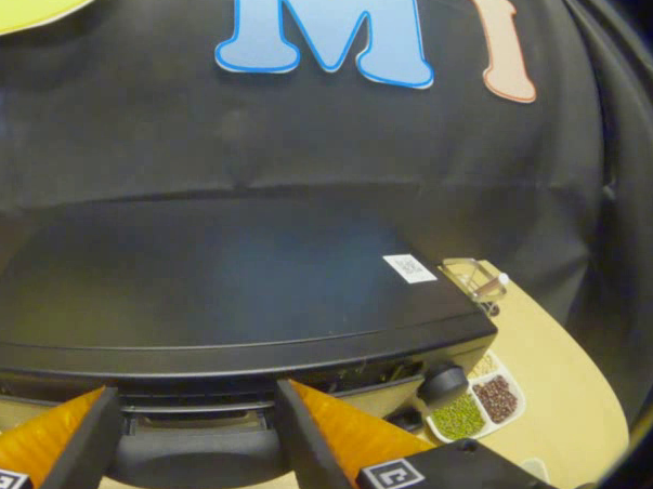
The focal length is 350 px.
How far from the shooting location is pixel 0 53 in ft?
0.74

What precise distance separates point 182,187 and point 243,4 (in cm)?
30.9

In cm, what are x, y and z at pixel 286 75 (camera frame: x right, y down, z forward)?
(-3.5, -25.8, 41.9)

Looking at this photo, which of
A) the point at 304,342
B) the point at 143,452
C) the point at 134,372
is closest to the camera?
the point at 143,452

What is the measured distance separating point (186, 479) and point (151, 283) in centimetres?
13.7

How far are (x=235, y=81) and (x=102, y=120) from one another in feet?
0.61

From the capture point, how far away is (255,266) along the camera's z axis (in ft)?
0.77

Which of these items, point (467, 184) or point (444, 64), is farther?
point (467, 184)

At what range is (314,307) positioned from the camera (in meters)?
0.20

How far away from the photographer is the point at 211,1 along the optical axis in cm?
33.3

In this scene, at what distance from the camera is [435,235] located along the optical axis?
2.156ft

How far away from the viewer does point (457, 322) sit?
21.2cm

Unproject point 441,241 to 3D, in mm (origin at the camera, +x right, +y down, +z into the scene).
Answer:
(235, -5, 673)

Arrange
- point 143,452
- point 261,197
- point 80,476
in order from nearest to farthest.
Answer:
point 80,476
point 143,452
point 261,197

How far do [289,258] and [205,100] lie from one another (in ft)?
0.95

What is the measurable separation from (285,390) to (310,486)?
0.195 ft

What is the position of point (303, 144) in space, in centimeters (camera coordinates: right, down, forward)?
(-2.5, -15.9, 47.4)

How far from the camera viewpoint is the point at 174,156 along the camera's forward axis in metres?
0.41

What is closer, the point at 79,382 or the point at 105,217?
the point at 79,382

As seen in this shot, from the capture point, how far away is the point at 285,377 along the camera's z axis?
0.518 feet

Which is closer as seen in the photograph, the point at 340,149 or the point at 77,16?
the point at 77,16

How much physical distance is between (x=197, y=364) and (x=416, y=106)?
51.1 cm

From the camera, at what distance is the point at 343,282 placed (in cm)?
23.4
